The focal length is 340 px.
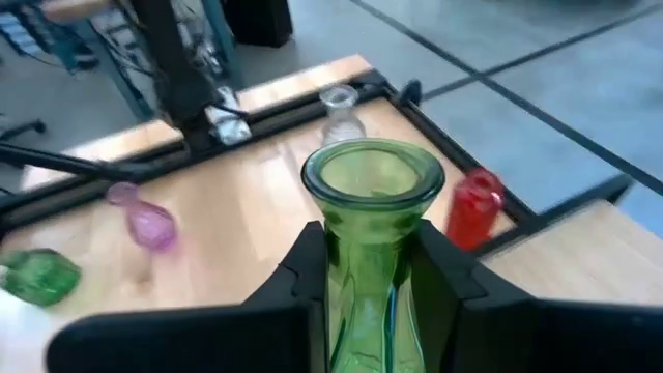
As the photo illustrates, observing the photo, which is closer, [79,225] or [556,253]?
[556,253]

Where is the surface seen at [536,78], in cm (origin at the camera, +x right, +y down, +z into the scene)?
(127.5, -66.0, 206.5)

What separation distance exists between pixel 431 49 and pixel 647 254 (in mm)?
2497

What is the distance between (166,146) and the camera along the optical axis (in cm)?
63.7

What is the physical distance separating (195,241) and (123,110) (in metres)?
2.424

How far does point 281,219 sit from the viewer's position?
509 millimetres

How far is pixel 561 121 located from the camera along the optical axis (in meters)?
1.783

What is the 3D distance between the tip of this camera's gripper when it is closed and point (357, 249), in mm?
18

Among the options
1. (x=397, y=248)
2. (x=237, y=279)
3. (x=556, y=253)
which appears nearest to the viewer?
(x=397, y=248)

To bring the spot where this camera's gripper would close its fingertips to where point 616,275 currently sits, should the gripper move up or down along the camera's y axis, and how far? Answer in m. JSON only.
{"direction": "down", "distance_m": 0.049}

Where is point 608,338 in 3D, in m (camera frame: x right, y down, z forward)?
(0.029, 0.016, 0.035)

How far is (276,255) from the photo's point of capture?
18.44 inches

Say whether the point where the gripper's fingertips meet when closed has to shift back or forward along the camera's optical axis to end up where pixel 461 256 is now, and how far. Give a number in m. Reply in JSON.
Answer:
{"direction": "back", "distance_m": 0.030}

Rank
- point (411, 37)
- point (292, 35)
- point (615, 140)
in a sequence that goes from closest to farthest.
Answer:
point (615, 140), point (411, 37), point (292, 35)

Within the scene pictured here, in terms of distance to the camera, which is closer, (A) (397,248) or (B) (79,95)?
(A) (397,248)

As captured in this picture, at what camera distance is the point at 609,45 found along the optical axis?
7.257 ft

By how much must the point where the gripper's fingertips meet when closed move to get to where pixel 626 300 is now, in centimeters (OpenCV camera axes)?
(19.9, 6.4, 12.7)

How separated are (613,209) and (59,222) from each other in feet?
2.486

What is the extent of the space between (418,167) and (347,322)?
5.0 centimetres

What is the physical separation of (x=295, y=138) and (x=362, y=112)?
141mm

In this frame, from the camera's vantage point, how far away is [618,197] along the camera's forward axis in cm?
27.9

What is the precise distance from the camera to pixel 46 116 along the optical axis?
2.532 metres

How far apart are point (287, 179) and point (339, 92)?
16.9cm

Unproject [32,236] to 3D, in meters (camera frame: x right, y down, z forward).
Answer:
(-0.493, 0.086, 0.552)

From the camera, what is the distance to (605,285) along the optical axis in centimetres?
24.5

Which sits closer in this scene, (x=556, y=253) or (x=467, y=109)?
(x=556, y=253)

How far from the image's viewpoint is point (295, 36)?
113.19 inches
